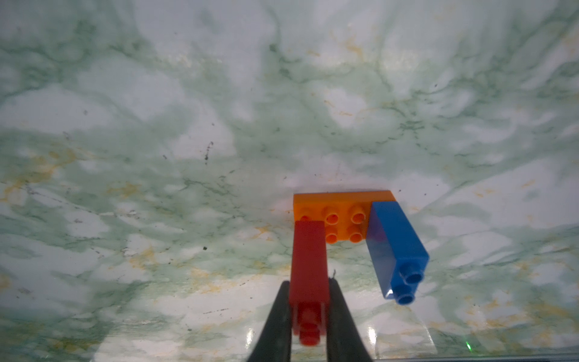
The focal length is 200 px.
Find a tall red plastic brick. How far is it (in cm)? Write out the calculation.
Location: (308, 283)
Edges: (290, 283), (328, 283)
Size in pixels = 328 − 290 = 38 px
True size ≈ 1.5 cm
Distance from the camera = focal length × true size ÷ size in pixels = 200 × 1.5 ÷ 38 = 7.9 cm
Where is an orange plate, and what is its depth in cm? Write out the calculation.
Location: (342, 209)
Edges: (344, 192), (345, 239)
Size in pixels = √((345 − 344)² + (239 − 192)²) = 47 px
True size ≈ 3.0 cm
Distance from the camera = focal length × true size ÷ size in pixels = 200 × 3.0 ÷ 47 = 12.8 cm
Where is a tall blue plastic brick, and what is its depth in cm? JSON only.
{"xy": [399, 254], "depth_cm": 9.3}
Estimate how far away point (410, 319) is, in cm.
21.1
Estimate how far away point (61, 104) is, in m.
0.100
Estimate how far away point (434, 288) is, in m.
0.185
